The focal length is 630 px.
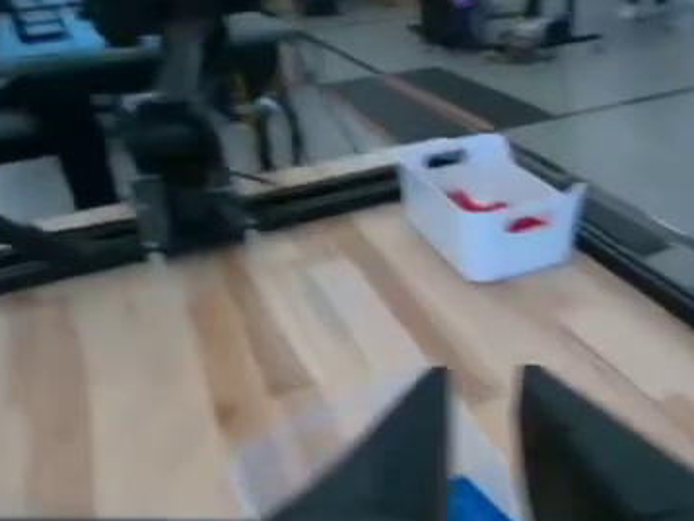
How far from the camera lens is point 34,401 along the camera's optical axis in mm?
548

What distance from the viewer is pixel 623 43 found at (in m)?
4.804

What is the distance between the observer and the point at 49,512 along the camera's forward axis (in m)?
0.441

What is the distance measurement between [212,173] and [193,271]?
0.362ft

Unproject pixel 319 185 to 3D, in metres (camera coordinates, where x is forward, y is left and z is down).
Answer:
(0.848, 0.032, -0.098)

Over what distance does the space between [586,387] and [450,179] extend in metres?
0.356

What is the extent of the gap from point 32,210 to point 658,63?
14.796 ft

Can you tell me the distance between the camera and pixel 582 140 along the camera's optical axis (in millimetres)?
3349

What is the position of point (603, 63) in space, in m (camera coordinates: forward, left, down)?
(4.478, -1.898, -1.459)

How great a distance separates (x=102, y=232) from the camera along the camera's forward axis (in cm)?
78.9

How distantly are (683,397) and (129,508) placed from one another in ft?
1.379

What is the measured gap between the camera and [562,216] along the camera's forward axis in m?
0.610

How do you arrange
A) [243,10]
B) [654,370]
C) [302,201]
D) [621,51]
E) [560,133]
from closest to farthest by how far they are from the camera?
[654,370] < [243,10] < [302,201] < [560,133] < [621,51]

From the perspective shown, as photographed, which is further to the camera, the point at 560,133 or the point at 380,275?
the point at 560,133

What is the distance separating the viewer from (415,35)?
5.158 meters

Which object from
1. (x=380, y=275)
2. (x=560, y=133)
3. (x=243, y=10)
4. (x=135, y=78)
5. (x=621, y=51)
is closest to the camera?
(x=243, y=10)

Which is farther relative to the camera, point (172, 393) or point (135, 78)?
point (135, 78)

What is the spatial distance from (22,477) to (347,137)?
3079mm

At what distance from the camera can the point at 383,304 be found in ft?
2.064

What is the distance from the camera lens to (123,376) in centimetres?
56.8

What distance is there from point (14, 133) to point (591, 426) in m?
1.114

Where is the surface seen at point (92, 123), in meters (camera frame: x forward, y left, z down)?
(1.059, 0.399, -0.216)

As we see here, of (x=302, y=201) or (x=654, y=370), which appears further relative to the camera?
(x=302, y=201)
